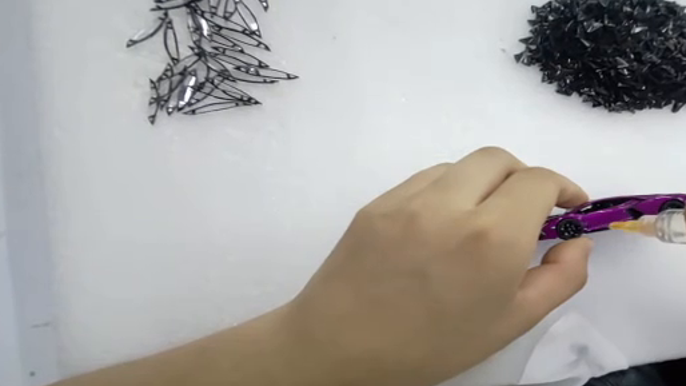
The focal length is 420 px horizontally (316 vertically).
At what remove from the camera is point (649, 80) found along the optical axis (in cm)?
17.5

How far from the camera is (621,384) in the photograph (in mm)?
283

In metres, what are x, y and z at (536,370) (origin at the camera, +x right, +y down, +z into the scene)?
(0.082, 0.101, 0.160)

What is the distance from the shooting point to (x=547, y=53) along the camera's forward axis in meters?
0.188

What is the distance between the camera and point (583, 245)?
13.6 cm

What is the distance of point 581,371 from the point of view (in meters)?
0.156

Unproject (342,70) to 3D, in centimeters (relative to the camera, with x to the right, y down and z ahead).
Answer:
(0.2, -7.1, 19.8)

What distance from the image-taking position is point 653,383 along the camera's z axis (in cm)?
29.1

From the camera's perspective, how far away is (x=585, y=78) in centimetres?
18.1

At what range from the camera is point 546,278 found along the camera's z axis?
127 millimetres

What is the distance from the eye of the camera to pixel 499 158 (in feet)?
0.447

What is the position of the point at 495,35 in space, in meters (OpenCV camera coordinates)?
(0.073, -0.099, 0.196)
